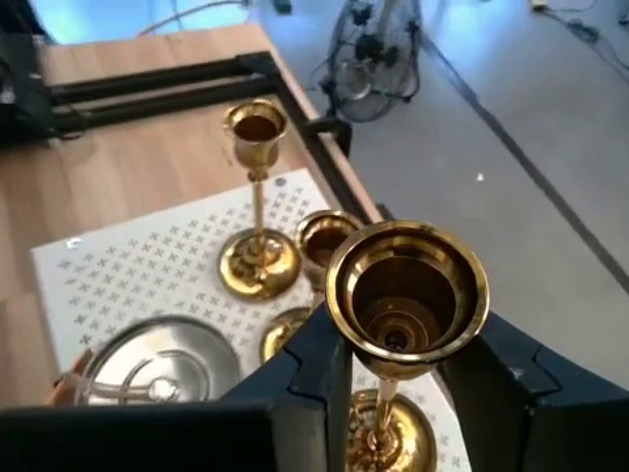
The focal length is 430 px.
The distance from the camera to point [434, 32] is 2.366 m.
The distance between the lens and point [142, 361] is 0.221 m.
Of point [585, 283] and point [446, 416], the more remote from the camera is point [585, 283].
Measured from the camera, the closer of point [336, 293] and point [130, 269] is point [336, 293].
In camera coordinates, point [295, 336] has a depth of 0.079 m.
